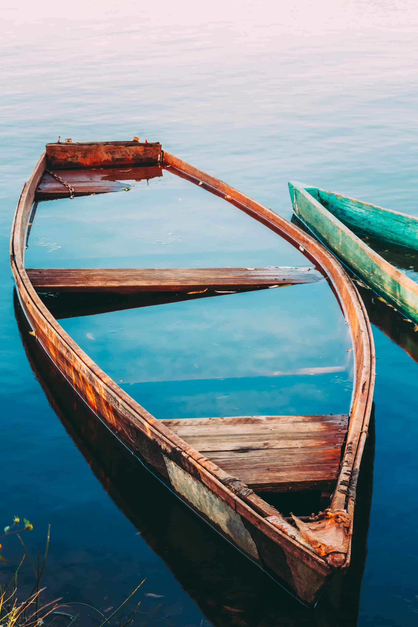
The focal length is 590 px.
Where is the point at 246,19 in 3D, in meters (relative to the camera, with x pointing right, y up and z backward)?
(2.87, 22.48, -45.19)

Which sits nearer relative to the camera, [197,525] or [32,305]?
[197,525]

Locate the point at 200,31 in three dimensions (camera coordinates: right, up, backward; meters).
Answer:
(-0.59, 19.10, -40.06)

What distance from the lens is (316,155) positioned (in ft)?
53.1

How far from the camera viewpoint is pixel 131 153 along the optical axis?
42.7 feet

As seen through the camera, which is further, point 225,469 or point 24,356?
point 24,356

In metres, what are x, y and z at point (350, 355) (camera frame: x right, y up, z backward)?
(1.63, -0.48, -6.79)

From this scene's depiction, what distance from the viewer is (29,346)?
25.0 ft

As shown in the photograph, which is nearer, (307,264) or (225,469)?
(225,469)

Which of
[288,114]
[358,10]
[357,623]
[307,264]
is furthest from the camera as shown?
[358,10]

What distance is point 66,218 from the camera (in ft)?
36.6

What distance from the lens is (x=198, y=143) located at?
691 inches

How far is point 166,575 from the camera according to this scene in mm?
4398

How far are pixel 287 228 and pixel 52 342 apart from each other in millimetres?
4667

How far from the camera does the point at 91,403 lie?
5.90 metres

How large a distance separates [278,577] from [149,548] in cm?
111

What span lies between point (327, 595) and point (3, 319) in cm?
594

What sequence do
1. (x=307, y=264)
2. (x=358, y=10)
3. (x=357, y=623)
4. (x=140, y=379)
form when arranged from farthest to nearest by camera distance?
(x=358, y=10)
(x=307, y=264)
(x=140, y=379)
(x=357, y=623)

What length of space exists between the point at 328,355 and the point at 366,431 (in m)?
2.32

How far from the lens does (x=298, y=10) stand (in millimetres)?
49938

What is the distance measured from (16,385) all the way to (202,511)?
319cm

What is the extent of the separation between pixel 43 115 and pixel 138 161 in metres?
9.44

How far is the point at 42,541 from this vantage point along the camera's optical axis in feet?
15.5
